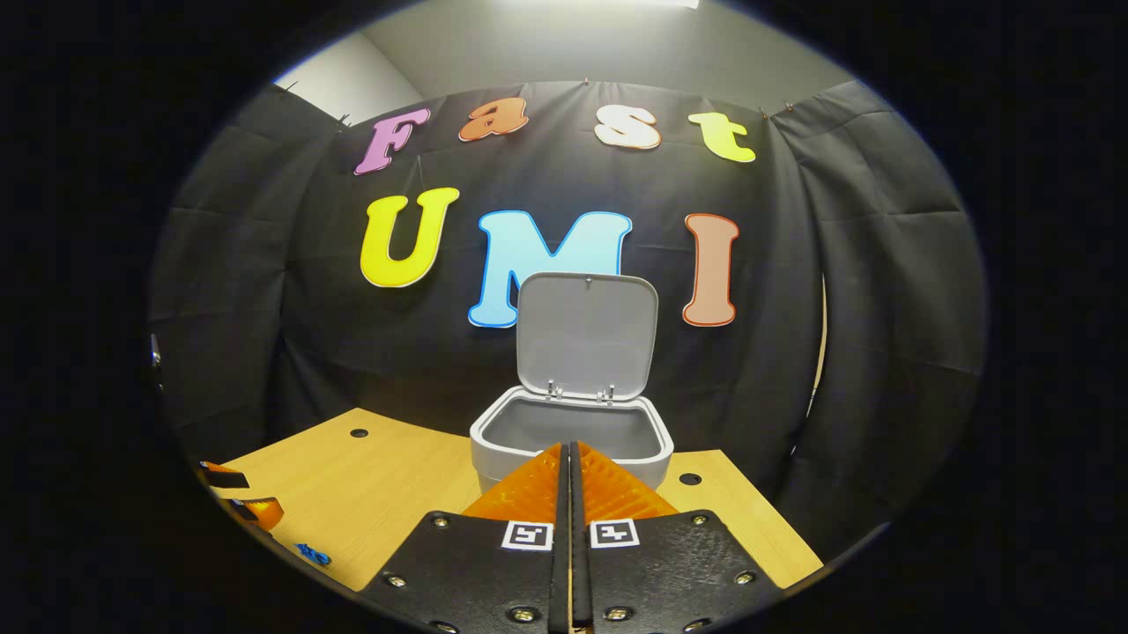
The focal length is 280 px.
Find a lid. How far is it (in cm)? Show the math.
Position in the image: (585, 311)
Opposite edges: (517, 332), (654, 340)
Size in the image = √((654 - 517)² + (340 - 332)²) = 137 px
True size ≈ 18.7 cm
Depth = focal length × true size / size in the image = 280 × 18.7 / 137 = 38.2 cm
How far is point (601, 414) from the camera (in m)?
0.391
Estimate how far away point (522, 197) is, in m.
0.580
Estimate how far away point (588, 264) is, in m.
0.559
